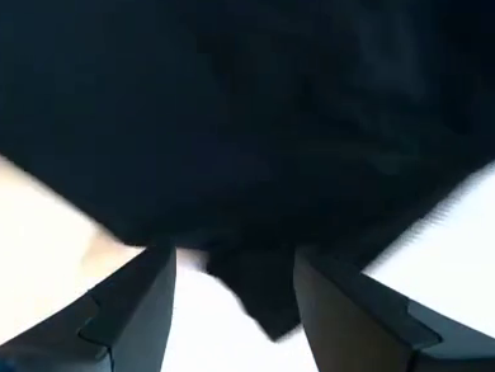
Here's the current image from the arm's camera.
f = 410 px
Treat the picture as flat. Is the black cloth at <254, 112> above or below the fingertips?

above

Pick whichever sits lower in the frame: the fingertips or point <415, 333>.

point <415, 333>

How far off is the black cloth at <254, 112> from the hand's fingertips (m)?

0.087 m

